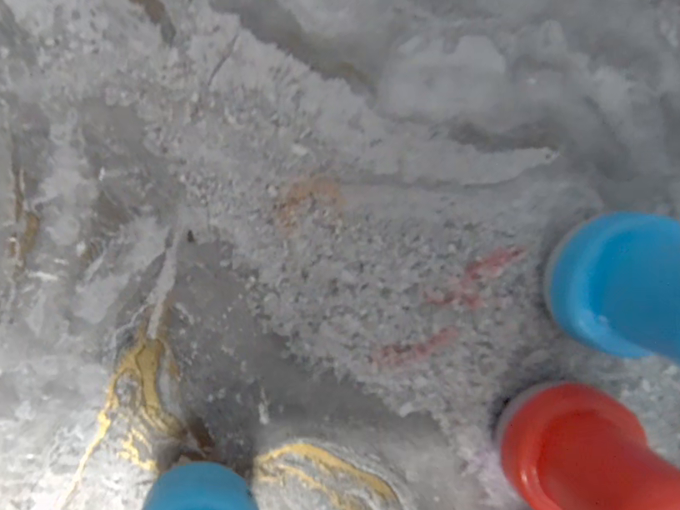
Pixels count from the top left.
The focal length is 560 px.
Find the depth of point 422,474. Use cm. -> 13.2 cm
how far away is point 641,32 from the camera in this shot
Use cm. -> 12.6 cm
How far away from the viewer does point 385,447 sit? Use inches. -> 5.1 in
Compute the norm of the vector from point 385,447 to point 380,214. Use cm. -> 4.9 cm
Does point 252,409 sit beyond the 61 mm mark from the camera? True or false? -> True
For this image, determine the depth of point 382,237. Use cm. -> 12.2 cm
